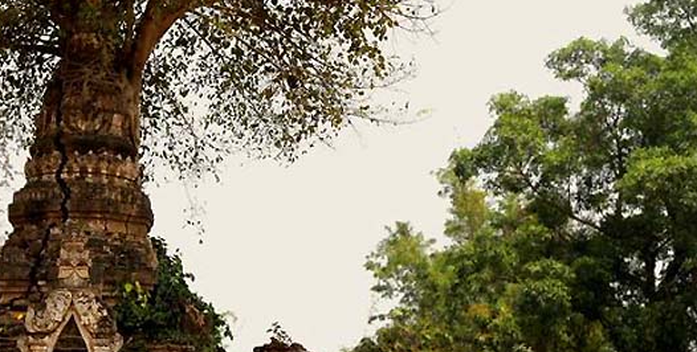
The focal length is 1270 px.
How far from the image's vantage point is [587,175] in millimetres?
25122

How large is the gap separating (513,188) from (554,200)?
878mm

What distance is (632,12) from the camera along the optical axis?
26303 millimetres

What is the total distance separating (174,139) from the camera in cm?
2206

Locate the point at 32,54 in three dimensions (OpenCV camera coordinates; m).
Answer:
(-4.83, -1.86, 19.81)

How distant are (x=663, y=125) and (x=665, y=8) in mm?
3011

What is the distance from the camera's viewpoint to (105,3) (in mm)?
16552

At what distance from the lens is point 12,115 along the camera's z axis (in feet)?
70.9

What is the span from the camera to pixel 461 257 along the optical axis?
81.7 ft

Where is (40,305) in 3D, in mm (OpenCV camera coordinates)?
(-3486, 1465, 14711)

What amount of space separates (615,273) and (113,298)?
11.8 meters

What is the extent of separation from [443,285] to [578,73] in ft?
17.8

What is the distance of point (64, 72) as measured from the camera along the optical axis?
1717 cm

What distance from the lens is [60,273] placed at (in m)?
14.6

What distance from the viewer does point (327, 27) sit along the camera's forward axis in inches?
737

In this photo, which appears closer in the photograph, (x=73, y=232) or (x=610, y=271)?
(x=73, y=232)

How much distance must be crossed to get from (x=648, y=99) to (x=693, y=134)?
1.33 meters

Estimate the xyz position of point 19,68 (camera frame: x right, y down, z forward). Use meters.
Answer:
(-5.17, -1.70, 20.37)

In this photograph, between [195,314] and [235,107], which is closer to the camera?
[195,314]

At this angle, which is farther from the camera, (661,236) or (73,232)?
(661,236)

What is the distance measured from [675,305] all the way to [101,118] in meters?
11.7
